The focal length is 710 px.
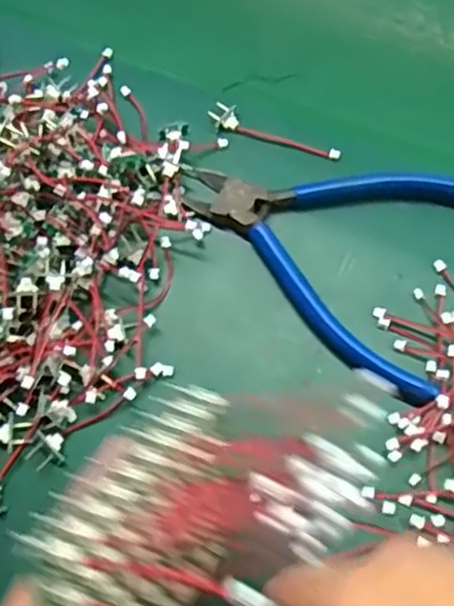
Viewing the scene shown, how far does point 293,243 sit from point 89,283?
9.5cm

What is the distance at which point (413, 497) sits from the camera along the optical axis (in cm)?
29.2

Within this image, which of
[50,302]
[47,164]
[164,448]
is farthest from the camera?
[47,164]

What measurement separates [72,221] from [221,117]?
0.093 meters

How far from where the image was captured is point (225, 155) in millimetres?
353

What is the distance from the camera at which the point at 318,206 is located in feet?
1.099

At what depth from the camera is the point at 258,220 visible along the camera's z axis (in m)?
0.331

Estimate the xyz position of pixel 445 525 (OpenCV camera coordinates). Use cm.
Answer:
(8.6, 8.7, 28.9)

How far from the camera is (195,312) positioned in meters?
0.328

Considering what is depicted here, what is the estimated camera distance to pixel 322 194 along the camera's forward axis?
331 millimetres

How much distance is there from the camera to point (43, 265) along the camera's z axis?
30.8 centimetres

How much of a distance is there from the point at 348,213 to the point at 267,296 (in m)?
0.056

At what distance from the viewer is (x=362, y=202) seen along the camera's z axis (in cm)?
33.8

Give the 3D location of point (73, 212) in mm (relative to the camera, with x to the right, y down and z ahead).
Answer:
(-71, -42, 325)

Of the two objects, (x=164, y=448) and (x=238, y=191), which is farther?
(x=238, y=191)

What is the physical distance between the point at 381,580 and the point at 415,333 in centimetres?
14.4

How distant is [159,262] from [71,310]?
0.150 ft

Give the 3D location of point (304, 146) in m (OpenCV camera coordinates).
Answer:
(0.039, -0.079, 0.354)

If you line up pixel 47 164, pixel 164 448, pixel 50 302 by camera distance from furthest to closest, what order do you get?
pixel 47 164 > pixel 50 302 > pixel 164 448

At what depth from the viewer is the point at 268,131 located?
0.359 metres

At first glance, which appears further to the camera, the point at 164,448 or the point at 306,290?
the point at 306,290

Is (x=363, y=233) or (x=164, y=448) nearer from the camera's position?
(x=164, y=448)
